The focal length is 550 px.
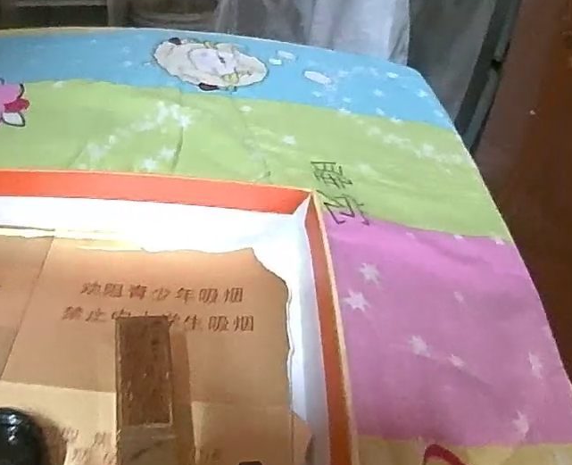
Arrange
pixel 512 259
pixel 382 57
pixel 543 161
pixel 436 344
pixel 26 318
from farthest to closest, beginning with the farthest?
pixel 382 57
pixel 543 161
pixel 512 259
pixel 436 344
pixel 26 318

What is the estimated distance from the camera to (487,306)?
0.252 metres

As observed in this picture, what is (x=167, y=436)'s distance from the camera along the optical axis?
0.145 m

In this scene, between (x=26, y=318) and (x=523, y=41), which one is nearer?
(x=26, y=318)

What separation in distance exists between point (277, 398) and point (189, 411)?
3.1 centimetres

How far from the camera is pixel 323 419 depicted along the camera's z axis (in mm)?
165

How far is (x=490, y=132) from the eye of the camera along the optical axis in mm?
991

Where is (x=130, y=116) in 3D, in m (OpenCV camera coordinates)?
(-0.091, -0.072, 0.323)

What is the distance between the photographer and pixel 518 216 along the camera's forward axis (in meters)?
0.846

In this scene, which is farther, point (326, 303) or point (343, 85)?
point (343, 85)

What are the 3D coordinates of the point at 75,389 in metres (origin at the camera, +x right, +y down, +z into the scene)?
(-0.070, 0.052, 0.169)

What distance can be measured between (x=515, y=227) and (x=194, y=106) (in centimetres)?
66.8

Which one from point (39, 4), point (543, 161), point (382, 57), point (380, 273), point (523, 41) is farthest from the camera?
point (39, 4)

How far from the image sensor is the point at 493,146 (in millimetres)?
971

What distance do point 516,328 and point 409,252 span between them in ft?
0.212

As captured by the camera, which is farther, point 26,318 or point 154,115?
point 154,115

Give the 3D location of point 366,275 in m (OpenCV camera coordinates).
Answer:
(0.037, 0.018, 0.251)

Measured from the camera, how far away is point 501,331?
24.2 cm

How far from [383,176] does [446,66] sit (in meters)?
1.147

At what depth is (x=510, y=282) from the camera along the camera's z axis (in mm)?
272

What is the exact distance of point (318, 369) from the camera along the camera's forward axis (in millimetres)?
182

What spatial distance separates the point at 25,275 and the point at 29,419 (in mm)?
79

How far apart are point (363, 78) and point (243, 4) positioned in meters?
0.796
